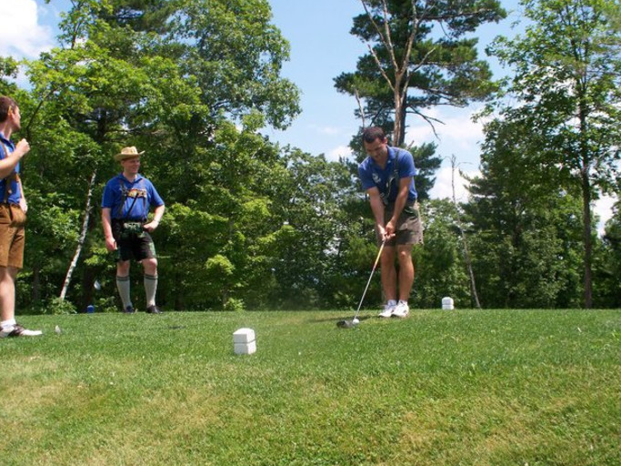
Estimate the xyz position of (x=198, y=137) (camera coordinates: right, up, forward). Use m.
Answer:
(-6.20, 5.27, 31.38)

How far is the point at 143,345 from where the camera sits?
17.9 feet

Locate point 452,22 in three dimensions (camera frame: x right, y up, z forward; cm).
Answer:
(782, 1161, 3131)

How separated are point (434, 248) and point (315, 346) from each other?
1369 inches

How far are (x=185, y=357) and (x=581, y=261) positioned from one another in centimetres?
5398

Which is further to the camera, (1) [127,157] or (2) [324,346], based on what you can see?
(1) [127,157]

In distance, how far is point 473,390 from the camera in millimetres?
3458

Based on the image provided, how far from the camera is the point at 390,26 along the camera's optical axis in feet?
105

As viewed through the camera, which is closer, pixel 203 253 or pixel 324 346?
pixel 324 346

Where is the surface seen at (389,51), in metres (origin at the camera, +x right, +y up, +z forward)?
(4.29, 9.85, 30.80)

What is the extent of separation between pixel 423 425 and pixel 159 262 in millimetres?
27988

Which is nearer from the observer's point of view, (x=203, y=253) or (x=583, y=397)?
(x=583, y=397)

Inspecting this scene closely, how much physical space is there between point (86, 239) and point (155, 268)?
1924 cm

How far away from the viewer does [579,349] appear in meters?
4.14

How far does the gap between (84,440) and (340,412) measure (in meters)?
1.60

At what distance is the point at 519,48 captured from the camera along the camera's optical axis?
27622mm

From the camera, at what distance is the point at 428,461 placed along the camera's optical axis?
2.93m

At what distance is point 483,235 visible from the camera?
47.1 m

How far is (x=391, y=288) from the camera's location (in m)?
6.84

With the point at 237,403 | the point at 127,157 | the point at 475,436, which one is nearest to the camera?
the point at 475,436

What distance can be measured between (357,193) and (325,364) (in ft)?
128

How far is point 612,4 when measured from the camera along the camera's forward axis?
2414cm

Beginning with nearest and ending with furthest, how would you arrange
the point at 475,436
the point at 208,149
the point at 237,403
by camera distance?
the point at 475,436 → the point at 237,403 → the point at 208,149
